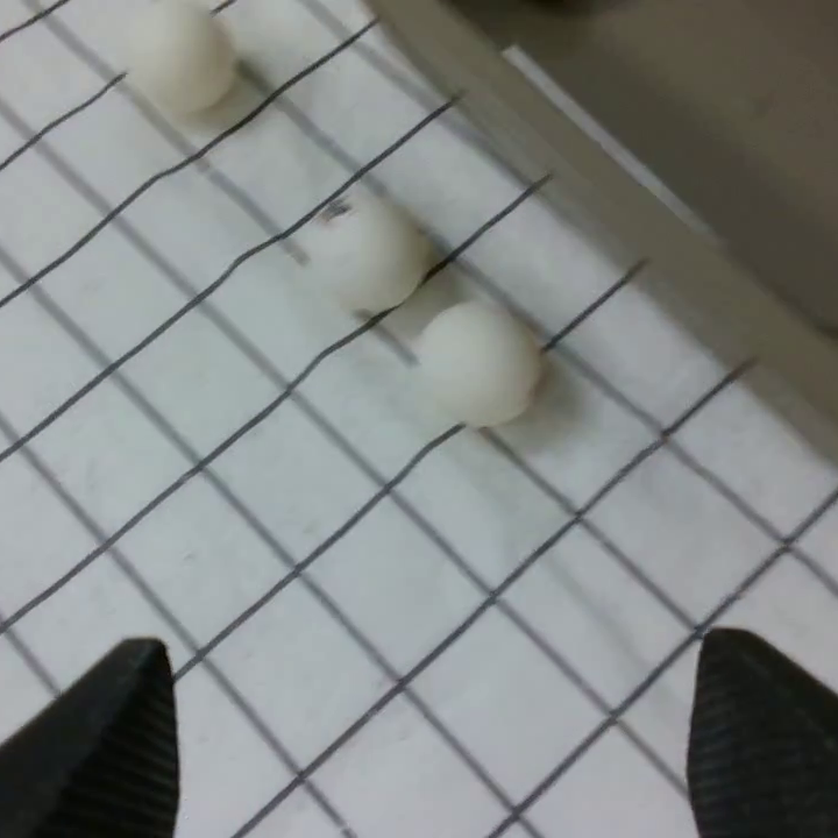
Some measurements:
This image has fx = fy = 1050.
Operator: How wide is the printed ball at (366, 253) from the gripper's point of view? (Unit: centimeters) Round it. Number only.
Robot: 4
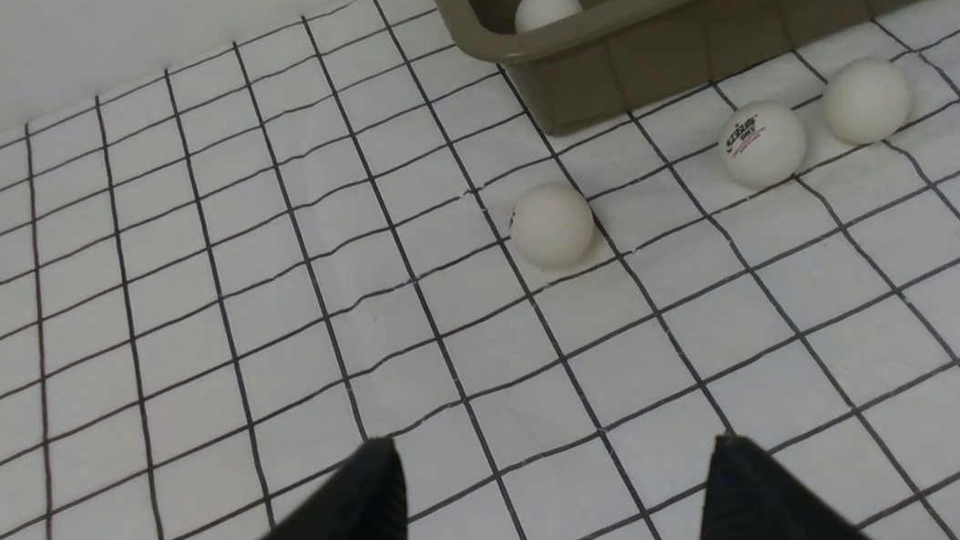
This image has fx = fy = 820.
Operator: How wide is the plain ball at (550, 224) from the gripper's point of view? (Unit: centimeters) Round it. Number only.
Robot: 4
